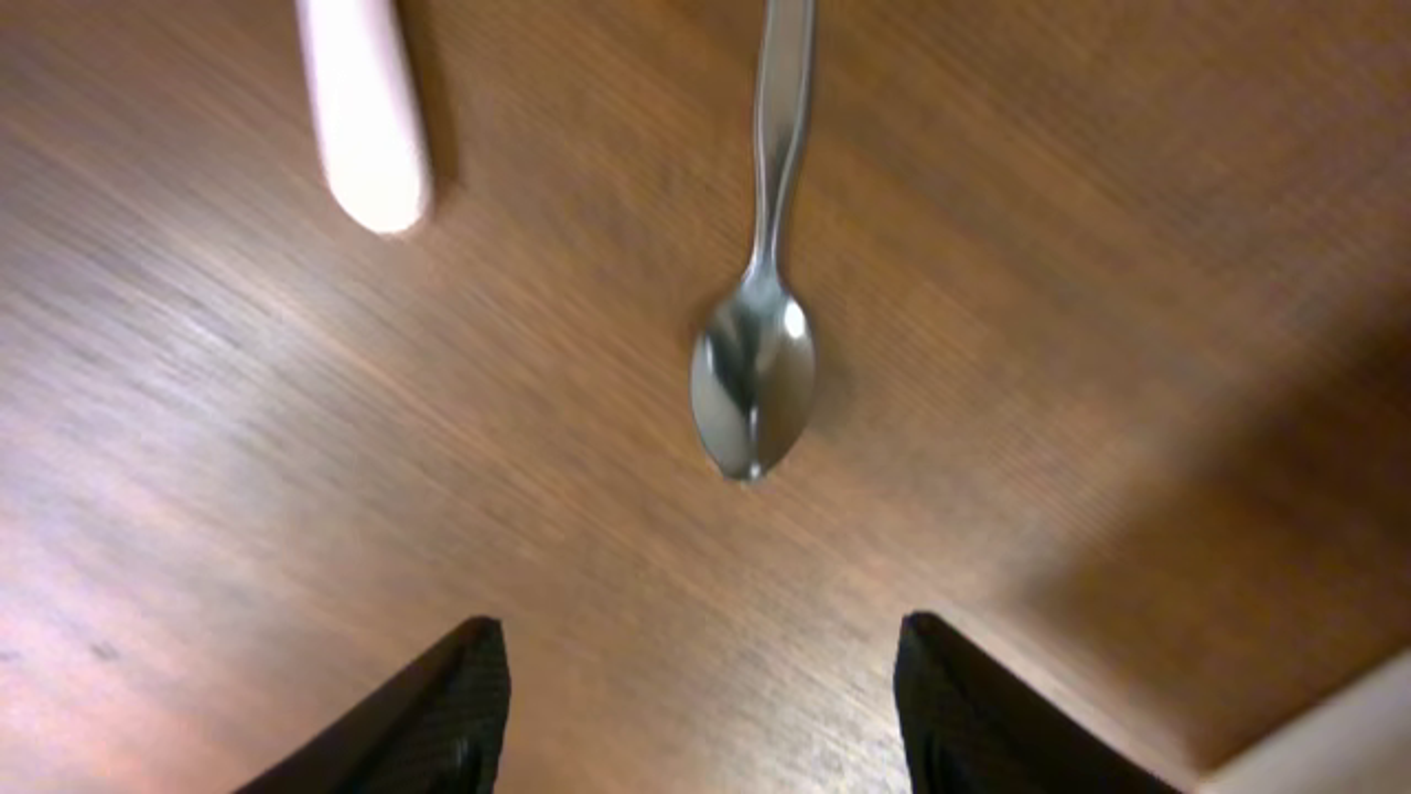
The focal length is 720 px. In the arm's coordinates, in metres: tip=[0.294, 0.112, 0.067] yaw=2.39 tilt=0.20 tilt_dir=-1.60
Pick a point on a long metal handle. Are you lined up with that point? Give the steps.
Long metal handle: pixel (785, 54)
Where the gripper would land: (745, 457)
Offset right in the picture ≈ 0.004 m
Offset up in the picture ≈ 0.083 m
Picture right, in the arm's axes = (cos(yaw), sin(yaw)) = (cos(2.39), sin(2.39)) = (-0.731, 0.683)
Picture up, in the arm's axes = (-sin(yaw), cos(yaw)) = (-0.683, -0.731)
Move = offset right × picture right + offset up × picture up = 0.004 × (-0.731, 0.683) + 0.083 × (-0.683, -0.731) = (-0.060, -0.058) m
Target = tip + move = (0.294, 0.112) + (-0.060, -0.058) = (0.234, 0.054) m
Length of the move = √((-0.060)² + (-0.058)²) = 0.083 m
Lined up (within 0.02 m)? 0.083 ≥ 0.02, so no
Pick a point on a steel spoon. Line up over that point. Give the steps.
Steel spoon: pixel (752, 360)
Where the gripper would land: (745, 457)
Offset right in the picture ≈ 0.000 m
Offset up in the picture ≈ 0.022 m
Picture right, in the arm's axes = (cos(yaw), sin(yaw)) = (cos(2.39), sin(2.39)) = (-0.731, 0.683)
Picture up, in the arm's axes = (-sin(yaw), cos(yaw)) = (-0.683, -0.731)
Move = offset right × picture right + offset up × picture up = 0.000 × (-0.731, 0.683) + 0.022 × (-0.683, -0.731) = (-0.015, -0.016) m
Target = tip + move = (0.294, 0.112) + (-0.015, -0.016) = (0.279, 0.096) m
Length of the move = √((-0.015)² + (-0.016)²) = 0.022 m
Lined up before moving (within 0.02 m)? 0.022 ≥ 0.02, so no
